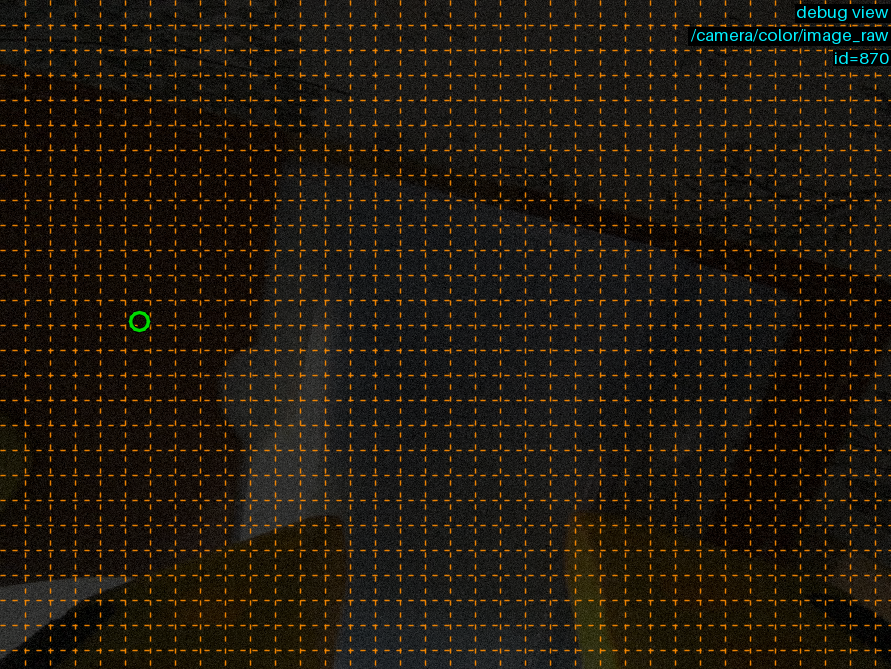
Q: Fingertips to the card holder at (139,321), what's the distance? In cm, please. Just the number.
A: 7.2
